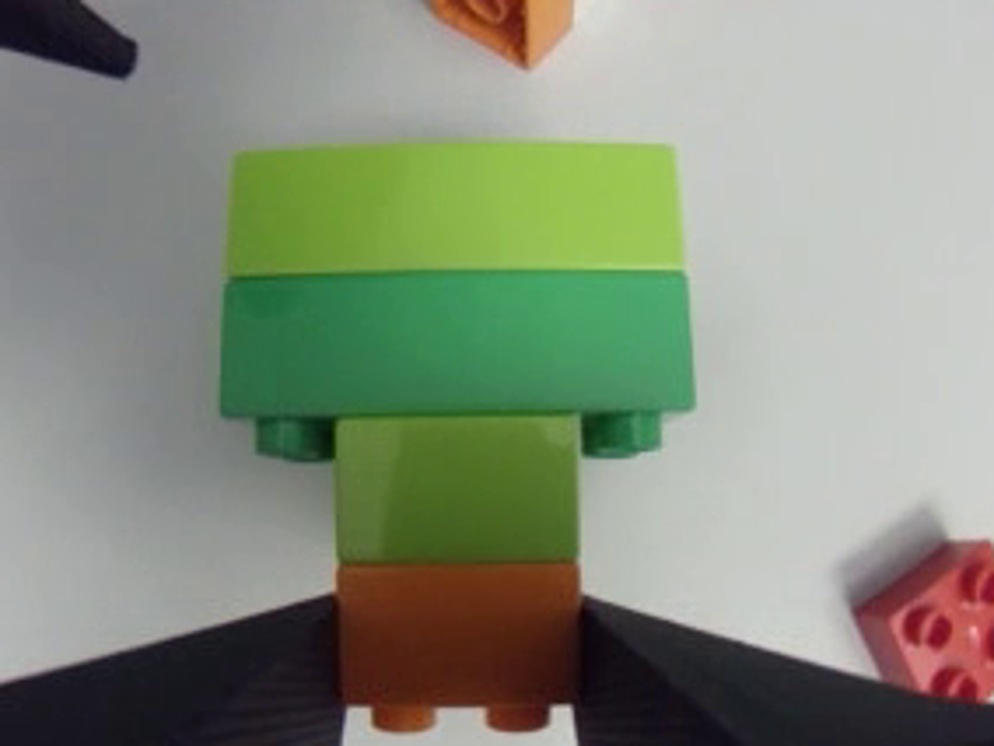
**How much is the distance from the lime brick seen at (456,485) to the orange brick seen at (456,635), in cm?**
1.9 cm

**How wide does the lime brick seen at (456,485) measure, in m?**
0.018 m

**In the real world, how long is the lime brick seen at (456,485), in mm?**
30 mm

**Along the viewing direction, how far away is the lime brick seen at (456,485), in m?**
0.101 m

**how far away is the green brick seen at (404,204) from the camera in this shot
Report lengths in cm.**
10.4 cm

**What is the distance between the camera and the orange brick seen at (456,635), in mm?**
99 mm

